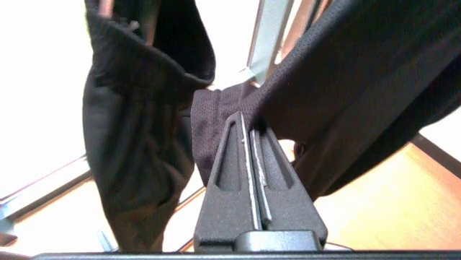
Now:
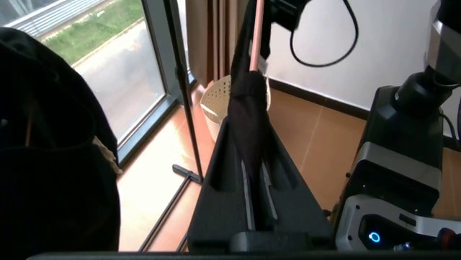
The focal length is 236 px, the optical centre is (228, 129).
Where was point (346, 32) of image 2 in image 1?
out of view
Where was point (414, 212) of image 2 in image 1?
out of view
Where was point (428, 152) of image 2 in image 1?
out of view
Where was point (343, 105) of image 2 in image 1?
[443, 152]
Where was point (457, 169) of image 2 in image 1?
out of view
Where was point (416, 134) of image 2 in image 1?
out of view
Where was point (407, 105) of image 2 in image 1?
out of view
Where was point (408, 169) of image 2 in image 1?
out of view
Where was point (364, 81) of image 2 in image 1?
out of view
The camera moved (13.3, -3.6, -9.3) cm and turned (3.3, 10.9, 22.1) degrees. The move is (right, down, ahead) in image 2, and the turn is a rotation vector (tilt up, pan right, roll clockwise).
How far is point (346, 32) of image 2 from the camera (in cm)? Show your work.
In image 1: out of view, so can't triangulate
Depth by eye ≈ 127.2 cm
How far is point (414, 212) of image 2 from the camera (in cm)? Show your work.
In image 1: out of view, so can't triangulate
Depth by eye ≈ 43.8 cm
